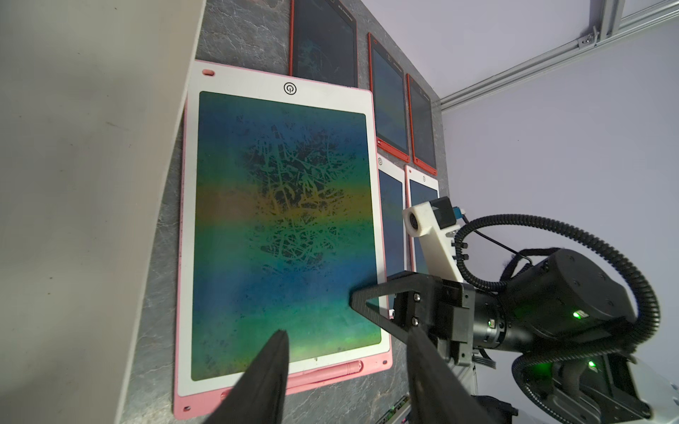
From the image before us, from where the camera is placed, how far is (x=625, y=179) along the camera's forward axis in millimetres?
561

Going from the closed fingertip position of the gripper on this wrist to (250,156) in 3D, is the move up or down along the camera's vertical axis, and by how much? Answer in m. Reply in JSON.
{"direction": "up", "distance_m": 0.093}

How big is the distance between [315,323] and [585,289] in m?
0.208

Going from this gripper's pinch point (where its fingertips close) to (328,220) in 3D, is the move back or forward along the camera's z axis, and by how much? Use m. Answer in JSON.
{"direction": "forward", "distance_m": 0.125}

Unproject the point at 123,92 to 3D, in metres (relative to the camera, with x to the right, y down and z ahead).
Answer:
(-0.166, -0.083, 0.180)

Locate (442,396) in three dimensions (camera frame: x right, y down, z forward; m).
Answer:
(0.027, 0.047, 0.064)

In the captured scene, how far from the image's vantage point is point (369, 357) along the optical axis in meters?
0.214

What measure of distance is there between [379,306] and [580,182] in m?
0.710

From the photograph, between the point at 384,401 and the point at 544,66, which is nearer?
the point at 384,401

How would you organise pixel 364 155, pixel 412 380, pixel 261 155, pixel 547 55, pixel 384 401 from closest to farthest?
pixel 412 380, pixel 261 155, pixel 364 155, pixel 384 401, pixel 547 55

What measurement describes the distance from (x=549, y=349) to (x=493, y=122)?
716 millimetres

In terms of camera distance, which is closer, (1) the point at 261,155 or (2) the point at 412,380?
(2) the point at 412,380

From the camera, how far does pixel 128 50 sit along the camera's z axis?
18.5 centimetres

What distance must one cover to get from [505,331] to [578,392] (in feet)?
0.226

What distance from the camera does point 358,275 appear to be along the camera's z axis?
0.729 feet

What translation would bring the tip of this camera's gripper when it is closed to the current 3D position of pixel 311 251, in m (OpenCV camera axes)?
(-0.028, -0.016, 0.116)

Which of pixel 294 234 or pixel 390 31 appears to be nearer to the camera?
pixel 294 234

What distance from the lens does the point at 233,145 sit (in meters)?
0.201

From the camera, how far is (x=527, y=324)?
0.208 metres

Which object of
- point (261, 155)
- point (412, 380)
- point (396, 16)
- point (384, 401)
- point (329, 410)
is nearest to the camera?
point (412, 380)

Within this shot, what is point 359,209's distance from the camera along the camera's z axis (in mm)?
233

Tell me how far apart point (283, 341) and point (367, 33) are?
545 millimetres

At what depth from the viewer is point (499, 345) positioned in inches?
8.55

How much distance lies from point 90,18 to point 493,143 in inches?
34.28

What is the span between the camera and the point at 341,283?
0.216 metres

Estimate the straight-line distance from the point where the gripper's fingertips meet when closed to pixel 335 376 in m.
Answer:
0.138

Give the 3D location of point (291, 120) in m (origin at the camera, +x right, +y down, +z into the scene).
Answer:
(-0.047, -0.077, 0.220)
